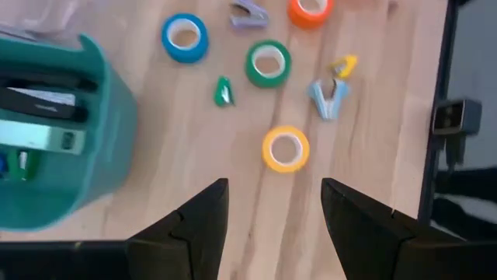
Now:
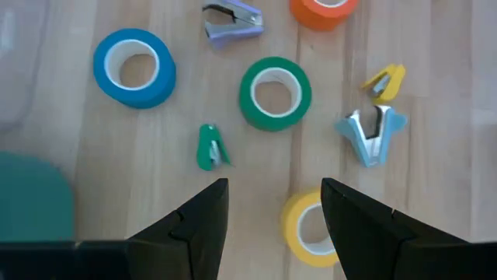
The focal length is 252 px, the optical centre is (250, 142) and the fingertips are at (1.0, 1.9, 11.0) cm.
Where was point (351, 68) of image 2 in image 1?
[323, 54]
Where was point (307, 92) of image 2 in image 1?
[289, 65]
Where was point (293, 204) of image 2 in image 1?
[270, 132]
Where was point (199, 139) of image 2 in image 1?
[217, 86]
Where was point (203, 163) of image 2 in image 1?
[218, 100]
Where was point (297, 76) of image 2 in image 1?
[283, 54]
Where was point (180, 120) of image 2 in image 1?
[207, 74]
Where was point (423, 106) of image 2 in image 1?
[370, 86]
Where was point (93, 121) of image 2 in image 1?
[154, 67]
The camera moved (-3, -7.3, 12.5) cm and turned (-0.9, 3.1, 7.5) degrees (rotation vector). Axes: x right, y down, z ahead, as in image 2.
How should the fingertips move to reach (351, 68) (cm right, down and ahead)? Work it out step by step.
Same point in image 1: (323, 54)
Lens distortion: small
Without the rotation = (323, 54) rotated by (0.9, -3.1, -7.5) degrees = (297, 43)
Shift in x = 297 − 351 = -54 px
Pixels from centre = 297 − 250 = 47 px
Depth = (focal length × move right − pixels from centre × move ahead) ÷ shift = (252 × (-3) − 47 × 12.5) ÷ (-54) = (-756 − 587.5) ÷ (-54) = -1343.5 ÷ (-54) = 24.9 cm
Right of the camera = (x − centre x) × depth ÷ focal length = (351 − 250) × 24.9 ÷ 252 = 10.0 cm
Down from the camera = (y − centre y) × depth ÷ focal length = (68 − 142) × 24.9 ÷ 252 = -7.3 cm
Offset = (right, down, depth) − fingertips = (10.0, -7.3, 24.9) − (1.0, 1.9, 11.0) = (9.0, -9.2, 13.9) cm
Would closing now pinch that exact spot? no
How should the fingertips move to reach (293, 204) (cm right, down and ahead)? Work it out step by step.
Same point in image 1: (270, 132)
Lens distortion: small
Without the rotation = (270, 132) rotated by (0.9, -3.1, -7.5) degrees = (255, 126)
Shift in y = 126 − 204 = -78 px
Pixels from centre = 126 − 142 = -16 px
Depth = (focal length × move down − pixels from centre × move ahead) ÷ shift = (252 × (-7.3) − (-16) × 12.5) ÷ (-78) = (-1839.6 − (-200)) ÷ (-78) = -1639.6 ÷ (-78) = 21.0 cm
Right of the camera = (x − centre x) × depth ÷ focal length = (293 − 250) × 21.0 ÷ 252 = 3.6 cm
Down from the camera = (y − centre y) × depth ÷ focal length = (204 − 142) × 21.0 ÷ 252 = 5.2 cm
Offset = (right, down, depth) − fingertips = (3.6, 5.2, 21.0) − (1.0, 1.9, 11.0) = (2.6, 3.3, 10.0) cm
Would closing now pinch that exact spot? no
